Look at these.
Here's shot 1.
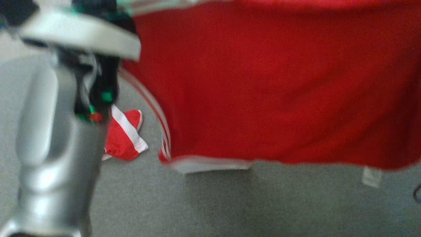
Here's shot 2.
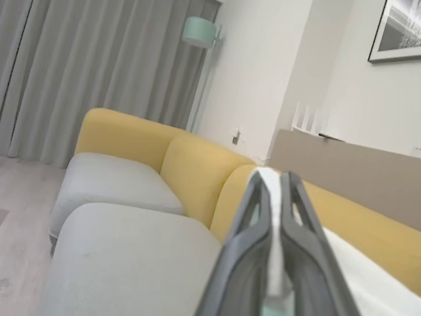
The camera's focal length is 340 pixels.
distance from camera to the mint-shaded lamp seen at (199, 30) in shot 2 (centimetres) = 304
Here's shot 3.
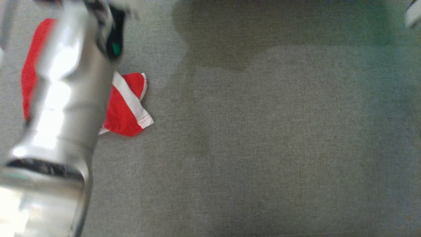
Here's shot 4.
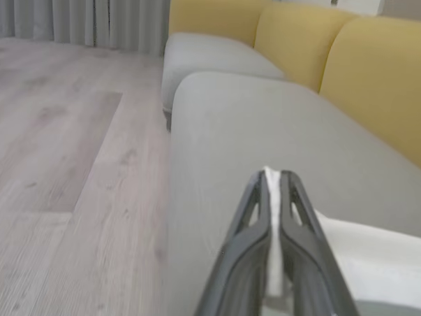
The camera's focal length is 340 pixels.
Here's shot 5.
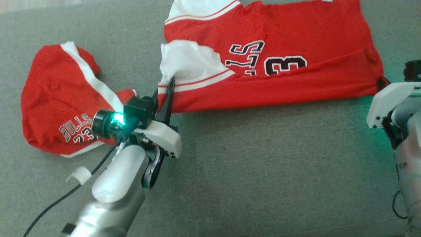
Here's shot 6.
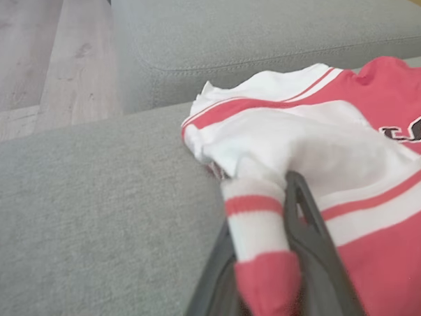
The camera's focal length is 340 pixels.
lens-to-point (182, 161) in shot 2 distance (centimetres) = 228
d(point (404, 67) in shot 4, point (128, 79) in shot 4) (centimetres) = 185
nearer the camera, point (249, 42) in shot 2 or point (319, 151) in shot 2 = point (319, 151) in shot 2
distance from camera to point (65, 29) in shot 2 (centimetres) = 321
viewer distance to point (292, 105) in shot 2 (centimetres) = 192
